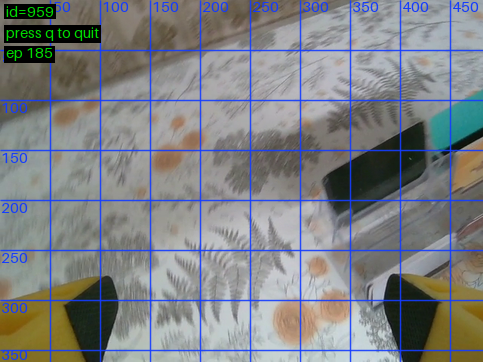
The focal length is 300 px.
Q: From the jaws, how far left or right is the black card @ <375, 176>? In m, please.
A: Close to 0.097 metres right.
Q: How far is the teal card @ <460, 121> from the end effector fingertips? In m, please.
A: Close to 0.234 metres.
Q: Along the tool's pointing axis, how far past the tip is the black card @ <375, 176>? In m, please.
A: 0.132 metres from the fingertips.
